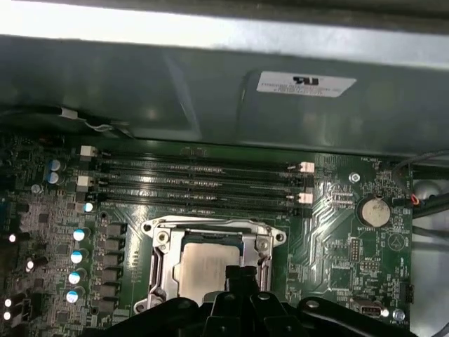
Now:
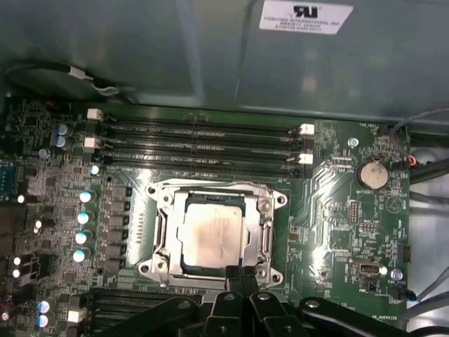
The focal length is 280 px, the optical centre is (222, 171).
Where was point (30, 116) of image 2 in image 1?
[23, 149]
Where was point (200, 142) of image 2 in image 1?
[197, 178]
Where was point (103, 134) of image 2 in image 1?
[97, 171]
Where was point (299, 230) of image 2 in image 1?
[299, 268]
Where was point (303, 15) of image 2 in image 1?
[303, 83]
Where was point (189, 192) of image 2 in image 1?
[186, 230]
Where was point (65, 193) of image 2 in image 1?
[58, 229]
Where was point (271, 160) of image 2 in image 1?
[270, 196]
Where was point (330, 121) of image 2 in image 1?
[331, 155]
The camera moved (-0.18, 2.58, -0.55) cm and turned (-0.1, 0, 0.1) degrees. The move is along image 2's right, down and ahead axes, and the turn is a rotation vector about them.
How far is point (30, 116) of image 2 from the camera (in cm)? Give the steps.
In image 1: (23, 149)
Lens distortion: small
With the camera's turn undone = (23, 149) rotated by (0.1, 0, -0.1) degrees = (23, 149)
Shift in y = 149 - 116 = 33 px
Pixels from centre = 149 - 171 = -22 px
Depth = (focal length * move down - pixels from centre * move ahead) / shift = (280 * 2.58 - (-22) * (-0.55)) / 33 = (722.4 - 12.1) / 33 = 710.3 / 33 = 21.5 cm
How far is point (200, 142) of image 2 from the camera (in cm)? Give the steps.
In image 1: (197, 178)
Lens distortion: small
With the camera's turn undone = (197, 178) rotated by (0.1, 0, -0.1) degrees = (197, 178)
Shift in y = 178 - 142 = 36 px
Pixels from centre = 178 - 171 = 7 px
Depth = (focal length * move down - pixels from centre * move ahead) / shift = (280 * 2.58 - 7 * (-0.55)) / 36 = (722.4 - (-3.85)) / 36 = 726.25 / 36 = 20.2 cm
